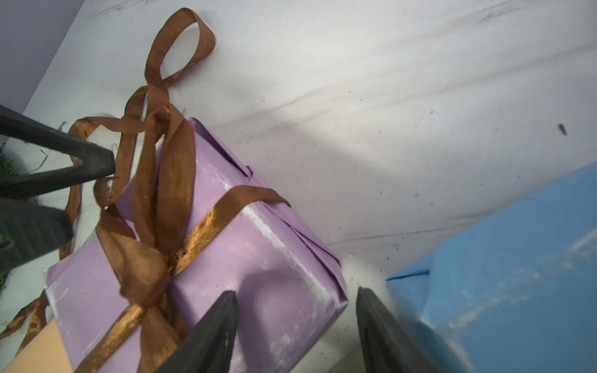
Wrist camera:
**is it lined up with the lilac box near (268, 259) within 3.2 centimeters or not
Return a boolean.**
True

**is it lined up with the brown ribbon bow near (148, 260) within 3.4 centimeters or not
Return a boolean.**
False

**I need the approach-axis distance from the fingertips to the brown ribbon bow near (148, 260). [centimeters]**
1.2 centimeters.

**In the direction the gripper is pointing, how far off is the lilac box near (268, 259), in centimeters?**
0.8 centimeters.

